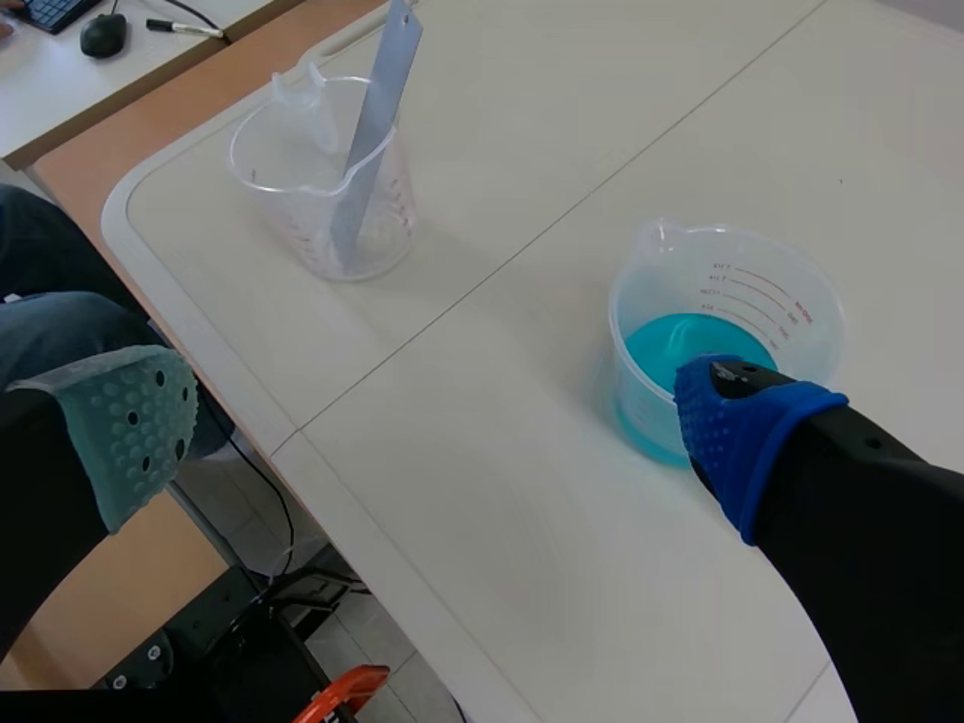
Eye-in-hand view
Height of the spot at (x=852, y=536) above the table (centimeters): 21.7
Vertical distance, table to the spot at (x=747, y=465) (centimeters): 20.4
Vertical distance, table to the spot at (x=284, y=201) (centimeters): 8.4
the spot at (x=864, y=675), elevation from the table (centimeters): 20.9
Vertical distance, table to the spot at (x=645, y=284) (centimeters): 6.4
